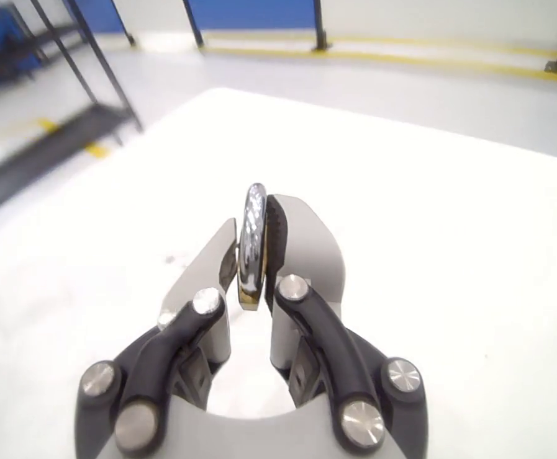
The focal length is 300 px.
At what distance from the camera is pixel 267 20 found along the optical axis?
94.65 inches

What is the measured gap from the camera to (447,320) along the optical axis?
241 mm

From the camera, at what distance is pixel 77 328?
29.4cm

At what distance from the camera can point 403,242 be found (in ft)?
0.97

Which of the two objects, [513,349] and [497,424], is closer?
[497,424]

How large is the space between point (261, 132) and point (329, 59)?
6.436 ft

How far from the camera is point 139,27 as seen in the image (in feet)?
10.80

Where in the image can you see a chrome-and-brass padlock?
(251,257)

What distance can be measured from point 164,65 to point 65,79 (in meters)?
1.51

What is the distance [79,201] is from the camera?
0.45 m

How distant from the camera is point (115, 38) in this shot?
3574mm

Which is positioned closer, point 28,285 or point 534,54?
point 28,285

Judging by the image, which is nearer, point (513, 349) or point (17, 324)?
point (513, 349)

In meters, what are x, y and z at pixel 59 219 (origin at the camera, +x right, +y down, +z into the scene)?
(-0.332, -0.014, 0.427)

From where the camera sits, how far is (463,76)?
1592mm

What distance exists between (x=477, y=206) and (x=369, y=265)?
0.424 feet

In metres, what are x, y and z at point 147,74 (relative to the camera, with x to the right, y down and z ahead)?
(-1.290, -1.528, 2.810)

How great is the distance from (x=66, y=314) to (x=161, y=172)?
0.24m
